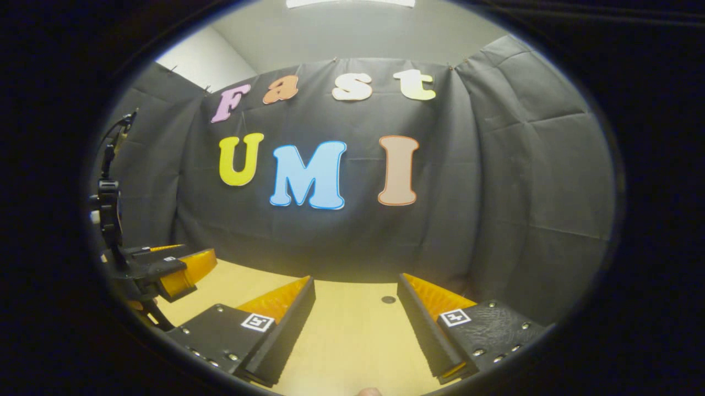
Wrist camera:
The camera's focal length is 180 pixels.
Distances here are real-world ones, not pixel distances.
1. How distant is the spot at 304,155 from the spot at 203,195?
approximately 72.3 centimetres
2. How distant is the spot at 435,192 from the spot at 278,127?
approximately 79.4 centimetres
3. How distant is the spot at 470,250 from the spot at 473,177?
approximately 34.0 centimetres
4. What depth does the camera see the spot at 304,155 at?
approximately 72.5 centimetres
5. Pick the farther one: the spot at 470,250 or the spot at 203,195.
the spot at 203,195
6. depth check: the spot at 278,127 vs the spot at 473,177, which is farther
the spot at 278,127
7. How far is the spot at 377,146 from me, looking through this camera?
approximately 67.6 centimetres
